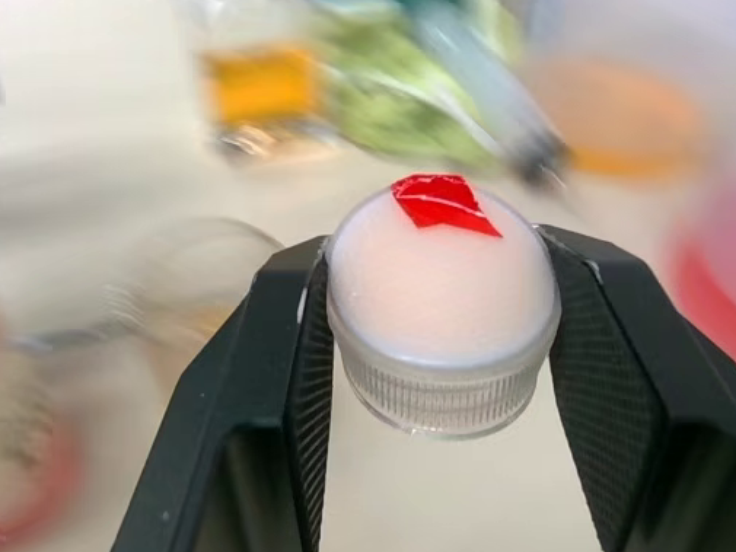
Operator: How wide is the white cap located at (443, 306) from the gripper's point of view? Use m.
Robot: ~0.032 m
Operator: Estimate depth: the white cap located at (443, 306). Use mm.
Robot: ~76 mm
